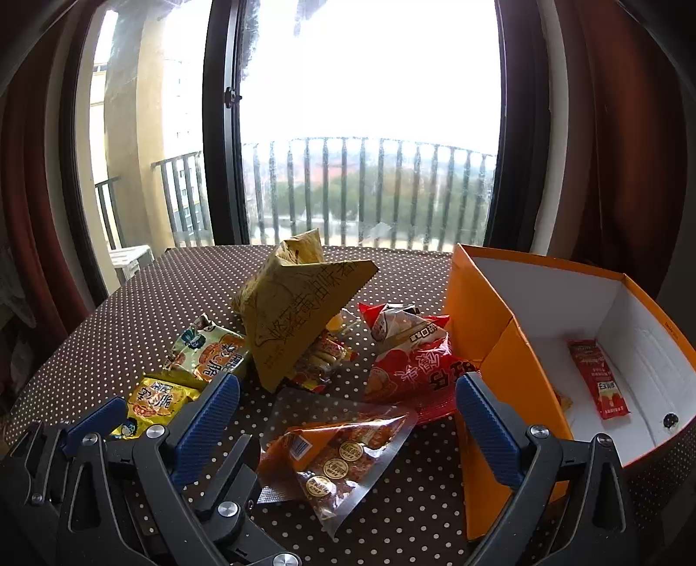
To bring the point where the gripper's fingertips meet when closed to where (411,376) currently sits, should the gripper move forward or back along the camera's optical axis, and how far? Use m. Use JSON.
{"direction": "forward", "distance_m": 0.063}

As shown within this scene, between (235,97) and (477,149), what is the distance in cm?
62.9

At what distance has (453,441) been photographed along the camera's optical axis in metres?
0.184

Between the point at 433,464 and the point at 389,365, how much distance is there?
8.7cm

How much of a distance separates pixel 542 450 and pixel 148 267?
0.630 m

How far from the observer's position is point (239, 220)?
2.191 ft

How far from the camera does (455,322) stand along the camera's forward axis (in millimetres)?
231

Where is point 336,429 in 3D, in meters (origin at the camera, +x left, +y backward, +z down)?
(0.007, -0.159, 0.083)

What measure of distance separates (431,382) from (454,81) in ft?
2.265

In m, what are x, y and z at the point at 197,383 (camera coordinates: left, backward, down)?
(0.130, -0.199, 0.072)

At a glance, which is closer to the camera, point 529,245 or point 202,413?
point 202,413

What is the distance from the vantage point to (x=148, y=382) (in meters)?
0.182

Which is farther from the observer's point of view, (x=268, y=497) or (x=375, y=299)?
(x=375, y=299)

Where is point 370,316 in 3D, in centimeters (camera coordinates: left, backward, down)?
(-2.3, -27.3, 1.6)

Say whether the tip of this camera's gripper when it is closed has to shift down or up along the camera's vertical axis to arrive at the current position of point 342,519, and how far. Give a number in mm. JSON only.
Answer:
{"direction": "down", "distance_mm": 82}

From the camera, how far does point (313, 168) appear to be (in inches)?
24.64

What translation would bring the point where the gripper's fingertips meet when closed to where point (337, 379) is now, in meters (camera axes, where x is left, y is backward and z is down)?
(0.010, -0.114, 0.038)

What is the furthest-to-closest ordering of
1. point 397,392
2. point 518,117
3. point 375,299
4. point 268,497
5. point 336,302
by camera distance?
point 518,117 → point 375,299 → point 336,302 → point 397,392 → point 268,497

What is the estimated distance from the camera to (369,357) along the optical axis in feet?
0.885

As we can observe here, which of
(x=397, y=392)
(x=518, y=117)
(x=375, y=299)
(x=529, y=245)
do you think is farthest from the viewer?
(x=529, y=245)

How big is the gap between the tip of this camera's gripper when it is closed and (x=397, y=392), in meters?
0.082

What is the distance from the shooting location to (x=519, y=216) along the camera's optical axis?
1.908 ft

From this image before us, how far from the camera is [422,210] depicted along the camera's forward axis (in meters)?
0.677

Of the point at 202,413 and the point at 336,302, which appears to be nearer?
the point at 202,413

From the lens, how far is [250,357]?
23.8cm

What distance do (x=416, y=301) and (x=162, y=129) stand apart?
2485 mm

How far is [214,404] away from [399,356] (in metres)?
0.151
